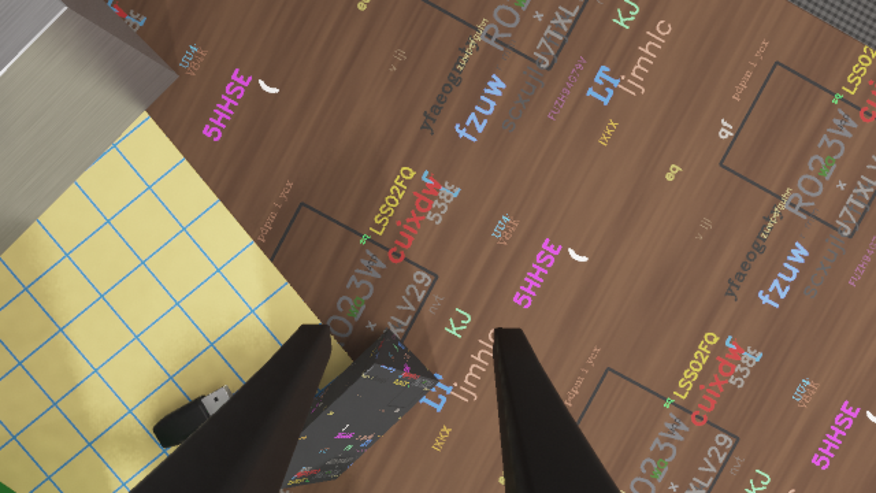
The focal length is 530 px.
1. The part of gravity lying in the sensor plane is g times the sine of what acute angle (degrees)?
2
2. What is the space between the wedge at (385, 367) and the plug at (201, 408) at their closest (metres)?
0.023
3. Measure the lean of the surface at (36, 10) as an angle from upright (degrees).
90
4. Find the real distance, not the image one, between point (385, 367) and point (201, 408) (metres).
0.104
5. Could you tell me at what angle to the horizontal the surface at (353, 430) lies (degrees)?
62
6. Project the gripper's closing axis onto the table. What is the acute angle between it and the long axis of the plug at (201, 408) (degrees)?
30
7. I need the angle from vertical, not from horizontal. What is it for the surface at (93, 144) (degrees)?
0
